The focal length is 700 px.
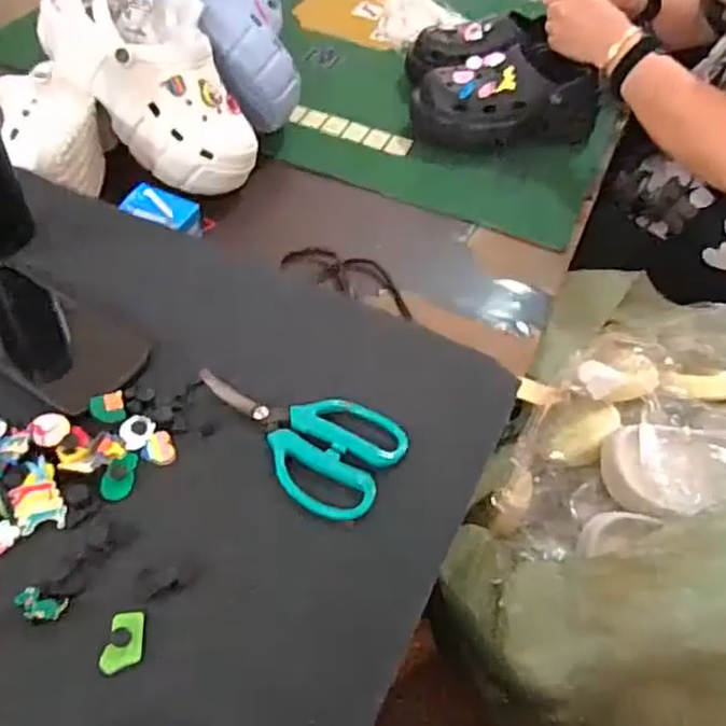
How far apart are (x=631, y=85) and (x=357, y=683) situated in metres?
0.715

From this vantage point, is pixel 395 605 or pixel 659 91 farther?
pixel 659 91

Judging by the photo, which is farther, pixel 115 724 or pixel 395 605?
pixel 395 605

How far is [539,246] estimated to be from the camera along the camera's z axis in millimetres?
809

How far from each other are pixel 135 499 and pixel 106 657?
0.326 ft

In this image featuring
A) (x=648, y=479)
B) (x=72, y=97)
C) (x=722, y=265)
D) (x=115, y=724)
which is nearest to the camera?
(x=115, y=724)

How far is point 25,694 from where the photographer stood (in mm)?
374

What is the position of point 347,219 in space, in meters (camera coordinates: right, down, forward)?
(-0.018, -0.164, 0.799)

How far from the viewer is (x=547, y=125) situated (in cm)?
90.6

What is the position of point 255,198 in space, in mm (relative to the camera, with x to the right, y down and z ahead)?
(-124, -191, 815)

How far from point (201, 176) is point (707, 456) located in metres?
0.583

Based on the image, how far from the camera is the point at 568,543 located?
2.018ft

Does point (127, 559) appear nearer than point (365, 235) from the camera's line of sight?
Yes

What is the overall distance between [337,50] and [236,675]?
0.929m

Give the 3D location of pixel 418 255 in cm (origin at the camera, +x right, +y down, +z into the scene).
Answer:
(6.3, -12.2, 80.0)

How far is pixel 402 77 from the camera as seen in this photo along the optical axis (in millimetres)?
1036

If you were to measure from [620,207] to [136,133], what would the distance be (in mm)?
710

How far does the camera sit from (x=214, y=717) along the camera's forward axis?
1.285 feet

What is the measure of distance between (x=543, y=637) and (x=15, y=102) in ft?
2.385

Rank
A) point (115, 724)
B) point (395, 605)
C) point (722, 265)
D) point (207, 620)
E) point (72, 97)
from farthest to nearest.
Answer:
point (722, 265)
point (72, 97)
point (395, 605)
point (207, 620)
point (115, 724)

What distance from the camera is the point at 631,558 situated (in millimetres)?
556

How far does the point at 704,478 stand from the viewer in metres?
0.605

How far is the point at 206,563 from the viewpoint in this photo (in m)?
0.429
